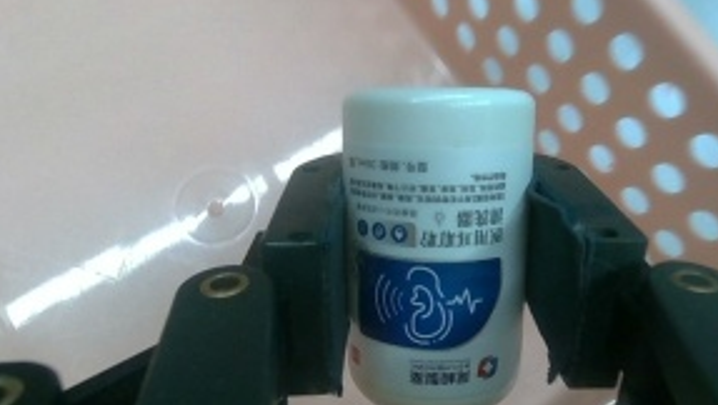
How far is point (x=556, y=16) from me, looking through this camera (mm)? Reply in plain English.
The camera is separated from point (x=556, y=16) by 140 mm.

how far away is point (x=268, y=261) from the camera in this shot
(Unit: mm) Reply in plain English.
Point (x=268, y=261) is at a depth of 76 mm.

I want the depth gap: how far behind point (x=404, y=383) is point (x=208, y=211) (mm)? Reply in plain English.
Relative to the camera, point (x=208, y=211) is deeper than point (x=404, y=383) by 90 mm.

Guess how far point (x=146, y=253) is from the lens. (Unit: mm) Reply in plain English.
Seen from the camera, point (x=146, y=253) lies at a depth of 175 mm.

